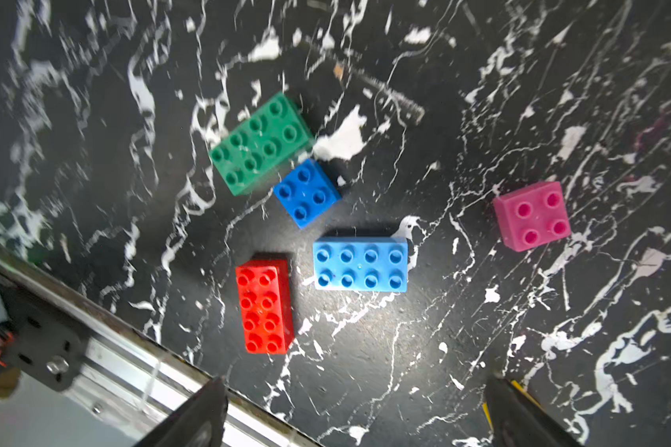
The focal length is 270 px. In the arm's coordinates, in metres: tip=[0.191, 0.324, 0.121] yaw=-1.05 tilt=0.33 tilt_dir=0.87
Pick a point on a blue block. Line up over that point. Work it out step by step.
Blue block: pixel (358, 263)
Where the gripper would land: (377, 289)
Gap right in the picture ≈ -0.013 m
Gap up in the picture ≈ 0.022 m
Picture right, in the arm's axes = (cos(yaw), sin(yaw)) = (cos(-1.05), sin(-1.05)) = (0.498, -0.867)
Picture up, in the arm's axes = (-sin(yaw), cos(yaw)) = (0.867, 0.498)
Move = gap right * picture right + gap up * picture up = -0.013 * (0.498, -0.867) + 0.022 * (0.867, 0.498) = (0.013, 0.022) m
Target = tip + move = (0.191, 0.324) + (0.013, 0.022) = (0.204, 0.346) m
Distance to move = sqrt(0.013^2 + 0.022^2) = 0.026 m
Already lined up (within 0.02 m)? 0.026 >= 0.02, so no
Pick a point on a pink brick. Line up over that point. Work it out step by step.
Pink brick: pixel (531, 212)
Where the gripper would land: (377, 289)
Gap right in the picture ≈ 0.092 m
Gap up in the picture ≈ 0.057 m
Picture right, in the arm's axes = (cos(yaw), sin(yaw)) = (cos(-1.05), sin(-1.05)) = (0.498, -0.867)
Picture up, in the arm's axes = (-sin(yaw), cos(yaw)) = (0.867, 0.498)
Move = gap right * picture right + gap up * picture up = 0.092 * (0.498, -0.867) + 0.057 * (0.867, 0.498) = (0.095, -0.051) m
Target = tip + move = (0.191, 0.324) + (0.095, -0.051) = (0.286, 0.273) m
Distance to move = sqrt(0.095^2 + (-0.051)^2) = 0.108 m
Already lined up (within 0.02 m)? 0.108 >= 0.02, so no
